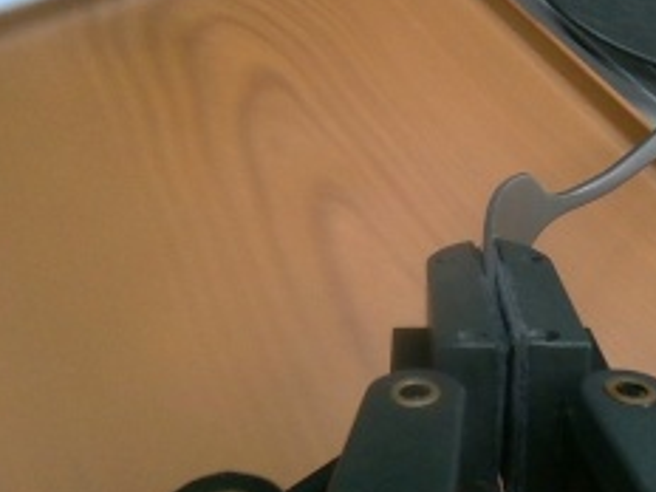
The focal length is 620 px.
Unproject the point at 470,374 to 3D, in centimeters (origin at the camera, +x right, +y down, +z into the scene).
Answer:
(1.9, 1.7, 7.9)

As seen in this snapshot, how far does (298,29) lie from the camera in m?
0.298

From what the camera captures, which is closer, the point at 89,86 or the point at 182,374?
the point at 182,374

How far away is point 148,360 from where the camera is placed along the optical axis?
0.703 feet

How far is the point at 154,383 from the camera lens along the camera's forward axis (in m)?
0.210

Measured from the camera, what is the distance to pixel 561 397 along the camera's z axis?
75mm

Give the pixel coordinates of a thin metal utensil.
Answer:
[600, 176]

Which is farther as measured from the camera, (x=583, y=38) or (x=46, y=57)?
(x=46, y=57)

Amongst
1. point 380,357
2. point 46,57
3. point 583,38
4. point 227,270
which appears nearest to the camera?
point 380,357

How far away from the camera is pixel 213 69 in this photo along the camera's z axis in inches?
11.43

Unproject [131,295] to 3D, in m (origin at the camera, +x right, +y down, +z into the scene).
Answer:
(-0.067, 0.018, 0.230)

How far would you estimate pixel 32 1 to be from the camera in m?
0.319

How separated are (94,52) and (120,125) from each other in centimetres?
5.2

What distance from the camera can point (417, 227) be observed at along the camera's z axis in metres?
0.227

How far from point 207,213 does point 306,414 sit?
3.57 inches

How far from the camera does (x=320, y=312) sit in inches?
8.43

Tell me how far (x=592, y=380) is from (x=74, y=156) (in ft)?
0.808

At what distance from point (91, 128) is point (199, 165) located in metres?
0.054
